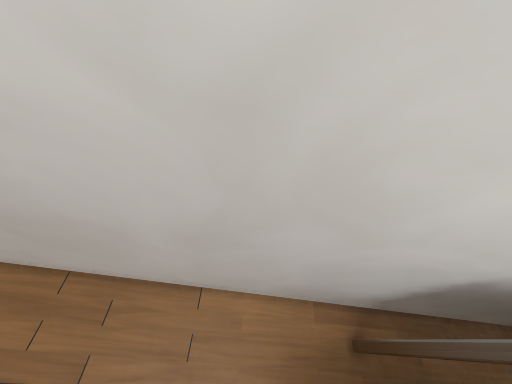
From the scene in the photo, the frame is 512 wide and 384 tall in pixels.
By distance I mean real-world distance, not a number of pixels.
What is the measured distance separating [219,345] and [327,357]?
1.585 feet

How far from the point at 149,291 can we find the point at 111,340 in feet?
0.645

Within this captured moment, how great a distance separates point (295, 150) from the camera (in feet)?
0.880

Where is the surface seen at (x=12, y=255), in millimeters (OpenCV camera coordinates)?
(-872, 227, 774)

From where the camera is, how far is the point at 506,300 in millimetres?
796

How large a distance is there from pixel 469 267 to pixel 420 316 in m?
0.856

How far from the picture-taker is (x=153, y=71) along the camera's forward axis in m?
0.201

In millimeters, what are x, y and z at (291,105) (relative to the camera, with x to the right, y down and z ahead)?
(36, -88, 219)

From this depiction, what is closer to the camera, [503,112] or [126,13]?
[126,13]

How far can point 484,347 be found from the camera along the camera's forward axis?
0.551 metres

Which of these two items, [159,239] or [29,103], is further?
[159,239]

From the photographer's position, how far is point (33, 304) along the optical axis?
0.825 metres

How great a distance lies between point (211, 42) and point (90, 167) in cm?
27.3

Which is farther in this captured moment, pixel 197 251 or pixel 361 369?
pixel 361 369

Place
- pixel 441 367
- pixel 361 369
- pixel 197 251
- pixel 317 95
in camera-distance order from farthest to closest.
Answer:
pixel 441 367, pixel 361 369, pixel 197 251, pixel 317 95

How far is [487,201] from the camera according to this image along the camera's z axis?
12.77 inches

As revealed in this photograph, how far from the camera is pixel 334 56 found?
180 mm

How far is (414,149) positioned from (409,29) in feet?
0.448

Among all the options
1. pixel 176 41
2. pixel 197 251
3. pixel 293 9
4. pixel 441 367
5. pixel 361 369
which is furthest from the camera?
pixel 441 367

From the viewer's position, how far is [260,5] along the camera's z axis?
0.513 ft

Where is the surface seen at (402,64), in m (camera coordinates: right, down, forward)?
(0.123, -0.107, 0.181)

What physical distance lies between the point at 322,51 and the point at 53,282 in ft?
3.997

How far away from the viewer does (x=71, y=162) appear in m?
0.319
